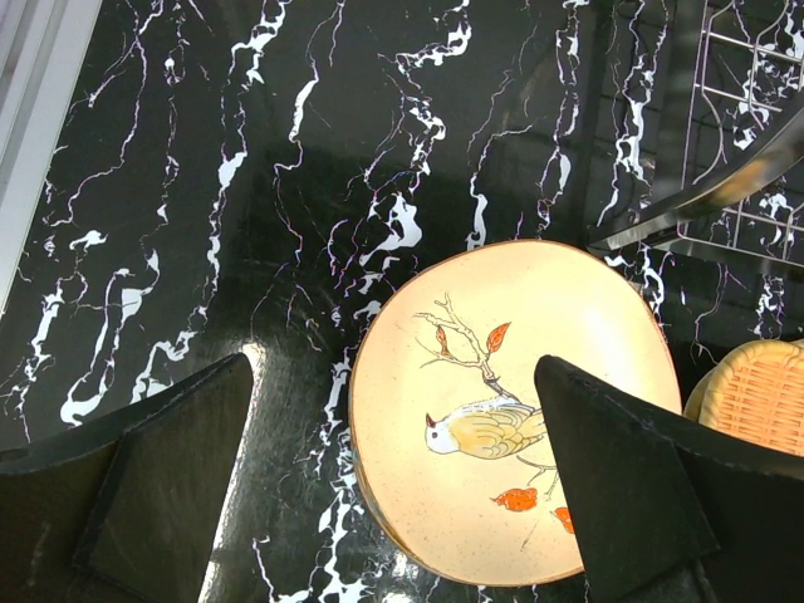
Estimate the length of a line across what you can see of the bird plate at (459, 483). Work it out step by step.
Actual size: about 20.4 cm
Opposite edges: (408, 555), (594, 258)
Apparent size = sqrt((594 - 408)^2 + (555 - 258)^2) = 350 px
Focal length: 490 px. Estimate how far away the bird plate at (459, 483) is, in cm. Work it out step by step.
Depth = focal length * actual size / apparent size = 490 * 20.4 / 350 = 28.6 cm
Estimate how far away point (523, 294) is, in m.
0.298
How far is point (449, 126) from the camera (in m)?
0.358
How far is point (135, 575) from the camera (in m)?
0.083
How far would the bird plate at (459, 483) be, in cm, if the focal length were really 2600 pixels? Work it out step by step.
Depth = focal length * actual size / apparent size = 2600 * 20.4 / 350 = 151.5 cm
